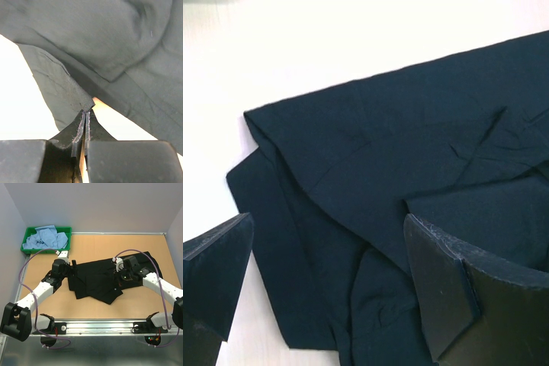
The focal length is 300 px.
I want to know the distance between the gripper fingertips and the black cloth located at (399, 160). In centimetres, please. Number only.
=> 14.2
